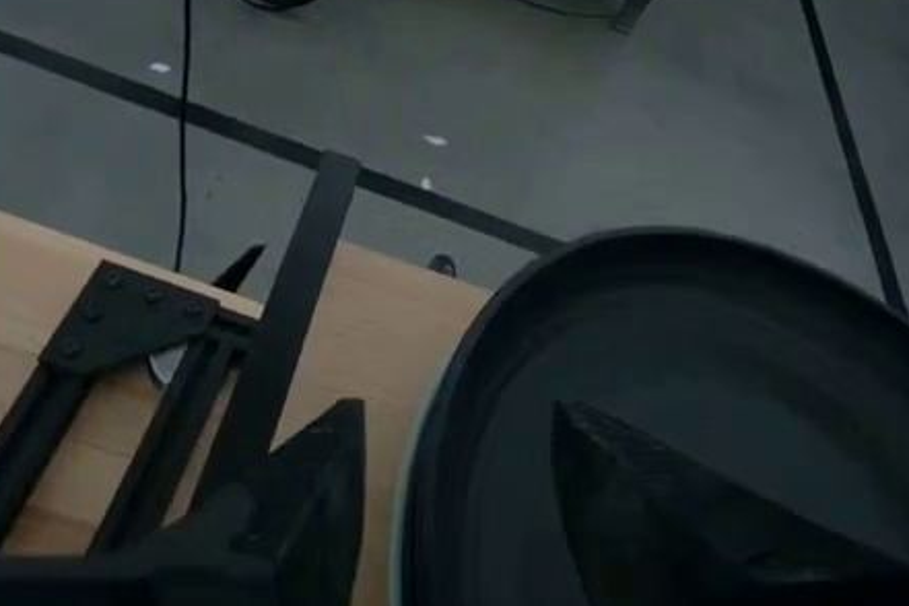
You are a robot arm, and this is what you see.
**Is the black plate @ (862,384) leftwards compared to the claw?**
No

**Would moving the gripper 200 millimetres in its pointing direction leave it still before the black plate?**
No

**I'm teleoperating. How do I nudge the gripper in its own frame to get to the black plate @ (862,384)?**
Right: 117 millimetres / down: 26 millimetres / forward: 71 millimetres

